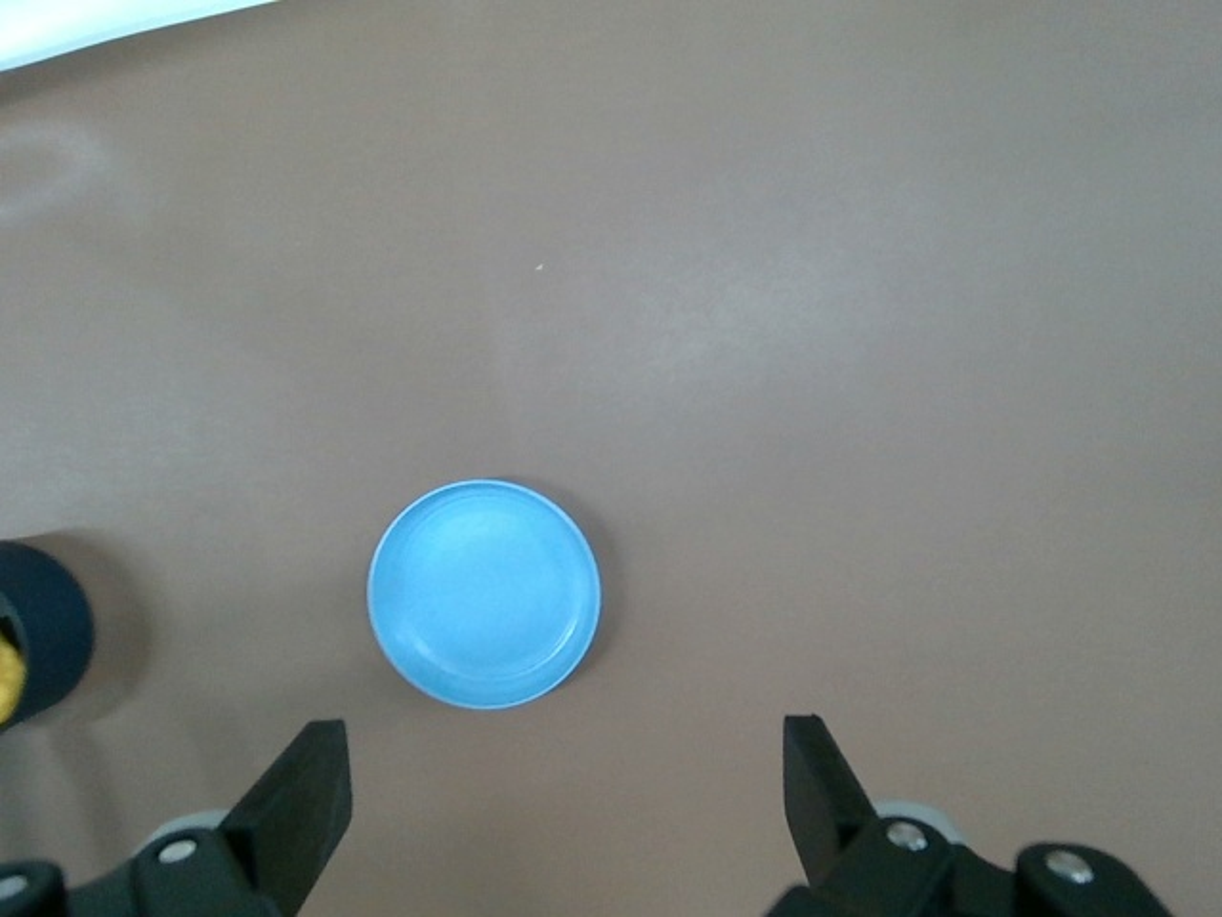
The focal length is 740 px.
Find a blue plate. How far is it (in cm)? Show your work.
Location: (485, 593)
Endpoints: (369, 594), (598, 594)
Size in pixels = 598 - 369 = 229 px
Physical size: about 19.5 cm
Distance from the camera = focal length * physical size / size in pixels = 740 * 19.5 / 229 = 63.0 cm
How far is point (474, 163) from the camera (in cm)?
62.3
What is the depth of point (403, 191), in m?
0.63
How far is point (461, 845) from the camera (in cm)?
66.2
